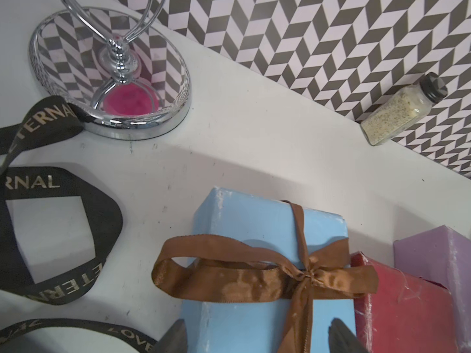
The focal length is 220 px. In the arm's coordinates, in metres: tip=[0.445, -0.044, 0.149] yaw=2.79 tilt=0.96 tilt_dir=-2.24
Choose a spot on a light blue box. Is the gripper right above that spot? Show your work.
Light blue box: pixel (233, 331)
Going straight down, the gripper lands at: (206, 313)
Error right in the picture ≈ 0.019 m
Error up in the picture ≈ -0.010 m
Picture right, in the arm's axes = (cos(yaw), sin(yaw)) = (cos(2.79), sin(2.79)) = (-0.939, 0.344)
Picture up, in the arm's axes = (-sin(yaw), cos(yaw)) = (-0.344, -0.939)
Move = error right × picture right + error up × picture up = 0.019 × (-0.939, 0.344) + (-0.010) × (-0.344, -0.939) = (-0.014, 0.016) m
New position = tip + move = (0.445, -0.044) + (-0.014, 0.016) = (0.431, -0.028) m
Length of the move = √((-0.014)² + 0.016²) = 0.021 m
Lined up (within 0.02 m)? 0.021 ≥ 0.02, so no
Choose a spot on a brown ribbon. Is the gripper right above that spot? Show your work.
Brown ribbon: pixel (235, 272)
Going straight down, the gripper lands at: (206, 313)
Error right in the picture ≈ 0.016 m
Error up in the picture ≈ 0.023 m
Picture right, in the arm's axes = (cos(yaw), sin(yaw)) = (cos(2.79), sin(2.79)) = (-0.939, 0.344)
Picture up, in the arm's axes = (-sin(yaw), cos(yaw)) = (-0.344, -0.939)
Move = error right × picture right + error up × picture up = 0.016 × (-0.939, 0.344) + 0.023 × (-0.344, -0.939) = (-0.023, -0.016) m
New position = tip + move = (0.445, -0.044) + (-0.023, -0.016) = (0.422, -0.060) m
Length of the move = √((-0.023)² + (-0.016)²) = 0.028 m
Lined up (within 0.02 m)? 0.028 ≥ 0.02, so no
